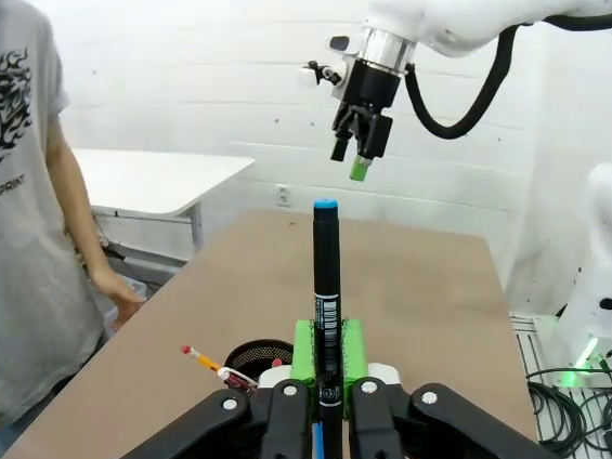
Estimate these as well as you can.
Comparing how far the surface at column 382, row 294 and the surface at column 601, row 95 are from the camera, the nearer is the surface at column 382, row 294.
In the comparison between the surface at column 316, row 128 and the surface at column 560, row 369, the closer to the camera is the surface at column 560, row 369.
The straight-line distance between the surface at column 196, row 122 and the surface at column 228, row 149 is 0.23m.
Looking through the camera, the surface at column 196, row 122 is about 1.95m away.
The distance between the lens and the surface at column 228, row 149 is 1.96m.
